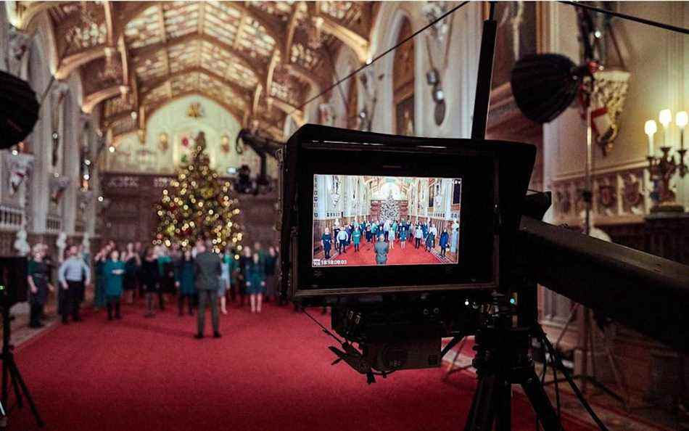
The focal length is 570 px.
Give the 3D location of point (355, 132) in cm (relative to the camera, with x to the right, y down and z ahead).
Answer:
(4, -31, 211)

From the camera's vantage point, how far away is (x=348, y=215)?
2.34 m

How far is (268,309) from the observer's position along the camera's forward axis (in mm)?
13617

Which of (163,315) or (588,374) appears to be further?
(163,315)

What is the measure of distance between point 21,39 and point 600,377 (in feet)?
36.5

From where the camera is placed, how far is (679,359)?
4.80 metres

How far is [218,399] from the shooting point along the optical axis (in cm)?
516

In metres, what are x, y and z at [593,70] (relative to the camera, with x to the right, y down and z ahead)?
(2.31, -1.35, 5.31)

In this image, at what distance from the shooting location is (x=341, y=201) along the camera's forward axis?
230cm

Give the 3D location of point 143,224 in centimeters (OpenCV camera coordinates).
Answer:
(-889, 40, 2538)

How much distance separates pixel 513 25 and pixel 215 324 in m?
6.44

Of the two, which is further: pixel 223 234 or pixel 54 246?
pixel 223 234

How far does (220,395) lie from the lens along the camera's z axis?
5.30 m

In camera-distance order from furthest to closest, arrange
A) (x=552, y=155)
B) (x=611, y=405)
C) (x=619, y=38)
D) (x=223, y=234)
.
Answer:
1. (x=223, y=234)
2. (x=552, y=155)
3. (x=619, y=38)
4. (x=611, y=405)

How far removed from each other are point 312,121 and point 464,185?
19679 millimetres

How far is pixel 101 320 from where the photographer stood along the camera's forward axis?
453 inches

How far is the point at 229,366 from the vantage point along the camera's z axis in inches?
262

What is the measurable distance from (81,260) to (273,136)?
59.9 feet

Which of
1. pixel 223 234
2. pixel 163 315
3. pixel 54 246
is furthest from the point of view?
pixel 223 234

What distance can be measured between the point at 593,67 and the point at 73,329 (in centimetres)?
916

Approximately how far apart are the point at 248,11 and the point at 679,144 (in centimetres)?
1511

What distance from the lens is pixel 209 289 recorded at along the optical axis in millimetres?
8883
